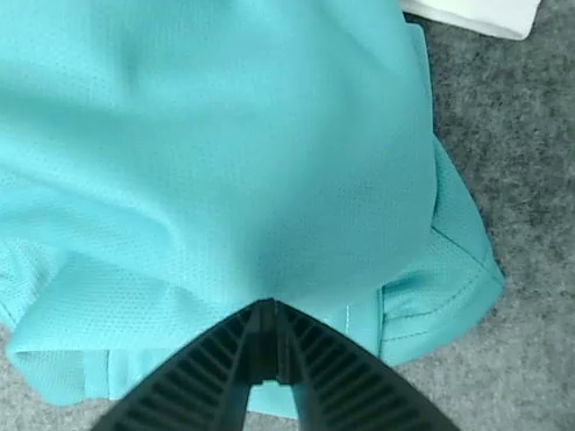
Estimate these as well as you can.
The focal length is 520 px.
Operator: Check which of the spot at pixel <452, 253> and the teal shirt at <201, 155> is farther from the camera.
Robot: the spot at pixel <452, 253>
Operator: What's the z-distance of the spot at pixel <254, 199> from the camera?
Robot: 12.6 cm
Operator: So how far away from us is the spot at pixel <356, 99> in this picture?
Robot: 13.7 cm
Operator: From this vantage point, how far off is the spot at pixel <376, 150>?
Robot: 13.9 cm
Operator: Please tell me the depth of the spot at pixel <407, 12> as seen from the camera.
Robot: 16.6 cm
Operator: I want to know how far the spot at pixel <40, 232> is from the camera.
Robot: 14.7 cm
